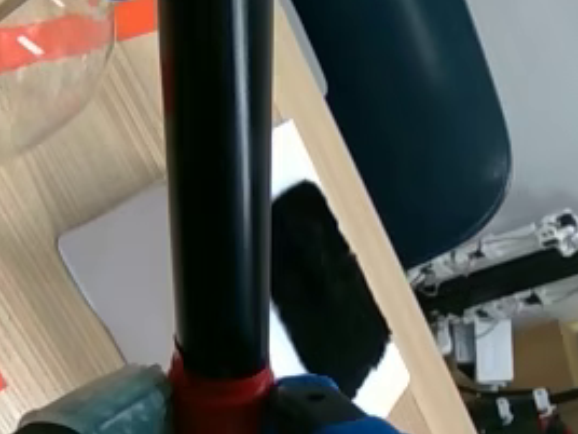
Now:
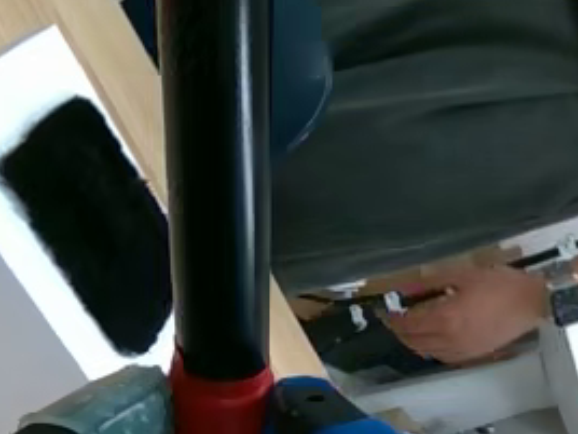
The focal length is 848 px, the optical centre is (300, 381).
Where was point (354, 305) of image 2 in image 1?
[501, 399]
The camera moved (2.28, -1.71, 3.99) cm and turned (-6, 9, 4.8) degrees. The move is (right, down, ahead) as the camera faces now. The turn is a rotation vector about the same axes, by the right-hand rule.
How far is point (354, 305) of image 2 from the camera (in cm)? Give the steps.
In image 1: (501, 399)
Lens distortion: small
Corrected for the turn = (501, 399) rotated by (6, -9, -4.8) degrees = (362, 300)
Disparity in x = 362 - 354 = 8 px, too small to triangulate
Estimated depth ≈ 230.6 cm
